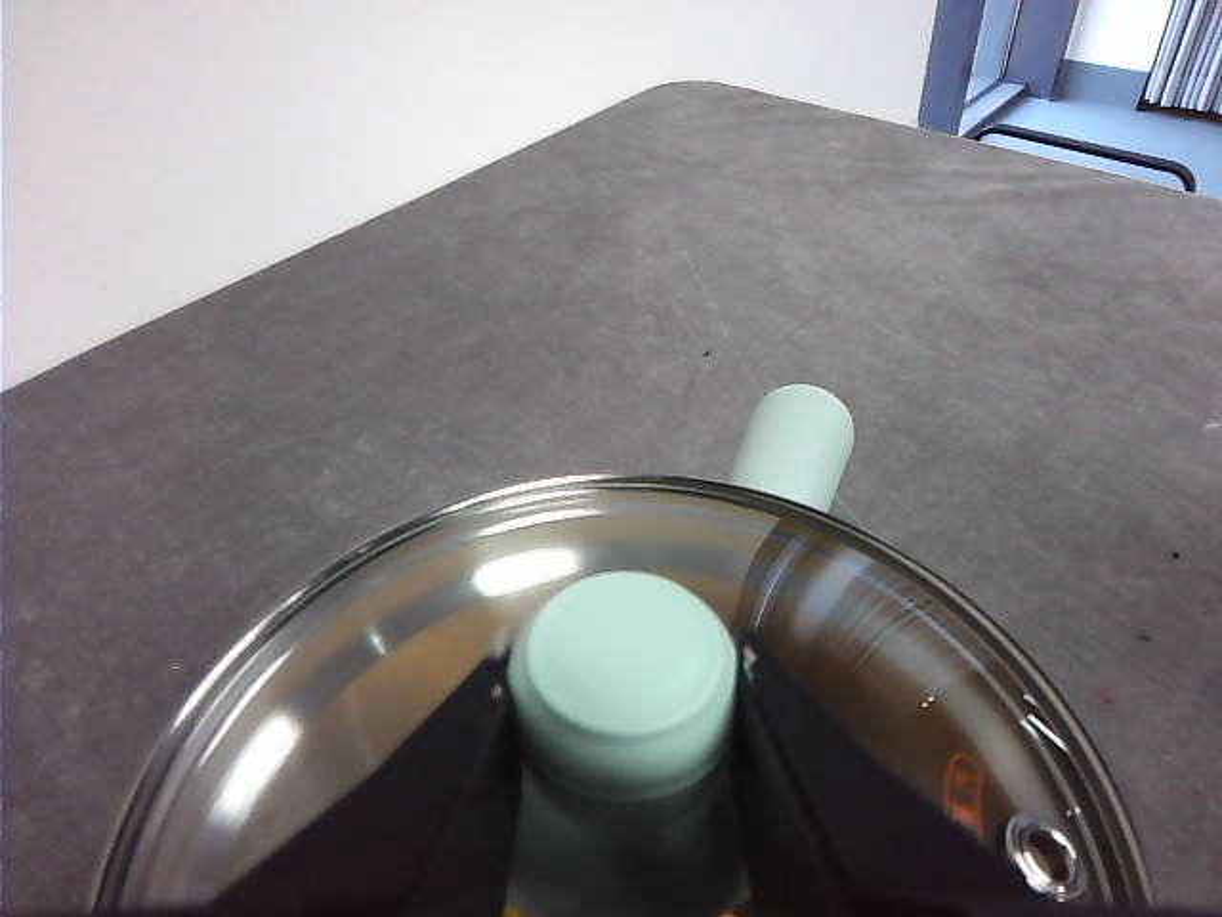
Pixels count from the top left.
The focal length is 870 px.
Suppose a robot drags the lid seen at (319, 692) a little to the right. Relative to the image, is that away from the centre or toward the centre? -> Toward the centre
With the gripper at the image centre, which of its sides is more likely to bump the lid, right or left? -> Left
